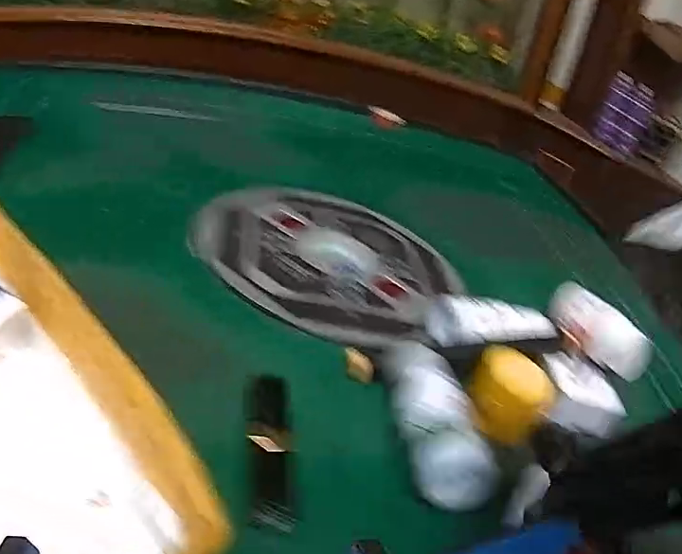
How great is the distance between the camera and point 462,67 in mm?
1490

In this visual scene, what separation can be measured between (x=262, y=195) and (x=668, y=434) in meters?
0.35

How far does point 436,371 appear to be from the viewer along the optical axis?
0.909 ft

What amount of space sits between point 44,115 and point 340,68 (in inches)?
37.95

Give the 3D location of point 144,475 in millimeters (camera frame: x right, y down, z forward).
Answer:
(-70, 72, 193)

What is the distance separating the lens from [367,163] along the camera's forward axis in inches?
23.49

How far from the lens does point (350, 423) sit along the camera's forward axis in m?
0.27

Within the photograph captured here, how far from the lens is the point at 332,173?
0.54 meters

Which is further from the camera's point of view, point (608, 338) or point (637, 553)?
point (608, 338)

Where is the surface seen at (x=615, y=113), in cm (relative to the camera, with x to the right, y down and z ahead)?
(80.0, -49.0, 149.4)

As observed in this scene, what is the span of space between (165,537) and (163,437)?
0.04 metres

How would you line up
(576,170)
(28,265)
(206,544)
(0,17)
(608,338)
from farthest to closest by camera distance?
(576,170) → (0,17) → (608,338) → (28,265) → (206,544)

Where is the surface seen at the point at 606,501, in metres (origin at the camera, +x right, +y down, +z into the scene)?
(0.095, 0.069, 0.174)

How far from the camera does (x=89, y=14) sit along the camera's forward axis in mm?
1130

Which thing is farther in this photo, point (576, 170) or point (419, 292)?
point (576, 170)

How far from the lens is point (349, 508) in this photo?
0.753 ft

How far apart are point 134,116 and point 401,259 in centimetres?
30.8

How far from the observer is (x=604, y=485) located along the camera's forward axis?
18.6 centimetres

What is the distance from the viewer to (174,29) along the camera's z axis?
120.9 centimetres

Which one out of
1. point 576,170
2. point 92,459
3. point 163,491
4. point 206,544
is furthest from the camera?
point 576,170

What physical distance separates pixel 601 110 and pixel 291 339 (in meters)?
1.55

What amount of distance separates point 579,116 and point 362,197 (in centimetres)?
139.8
